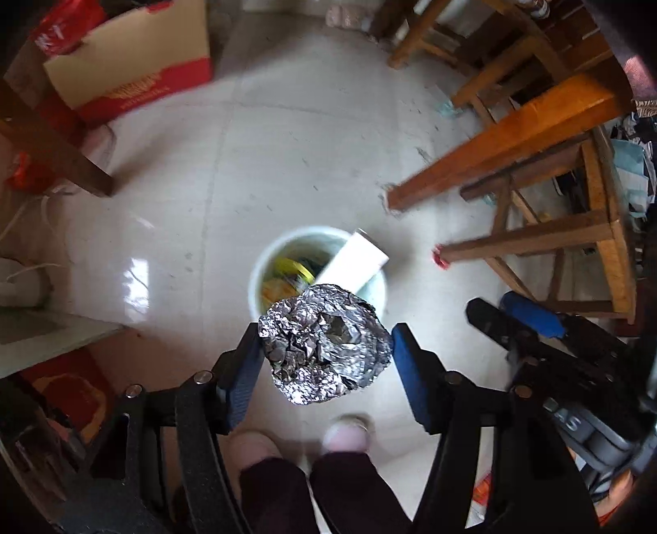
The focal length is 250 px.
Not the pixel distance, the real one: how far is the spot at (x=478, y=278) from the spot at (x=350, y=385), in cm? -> Approx. 60.0 cm.
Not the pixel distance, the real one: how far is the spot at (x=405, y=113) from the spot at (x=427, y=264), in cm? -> Approx. 37.4 cm.
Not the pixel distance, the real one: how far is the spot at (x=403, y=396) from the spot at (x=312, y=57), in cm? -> Approx. 81.7 cm.
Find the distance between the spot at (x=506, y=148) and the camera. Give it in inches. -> Approx. 8.9 in.
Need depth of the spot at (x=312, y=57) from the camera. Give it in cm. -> Approx. 46.5 cm.
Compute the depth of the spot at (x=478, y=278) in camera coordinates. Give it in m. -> Approx. 0.565 m.
